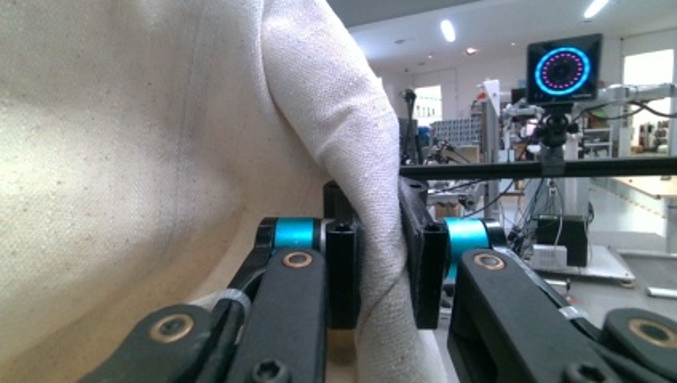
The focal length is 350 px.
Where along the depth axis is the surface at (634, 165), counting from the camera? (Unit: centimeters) 74.8 cm.
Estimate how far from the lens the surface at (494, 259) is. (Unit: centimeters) 7.3 cm.
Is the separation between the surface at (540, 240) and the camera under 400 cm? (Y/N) Y.
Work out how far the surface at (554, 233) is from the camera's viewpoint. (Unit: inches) 96.3 in.
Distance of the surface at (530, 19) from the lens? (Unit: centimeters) 510.2 cm.
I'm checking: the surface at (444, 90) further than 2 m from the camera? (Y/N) Y.
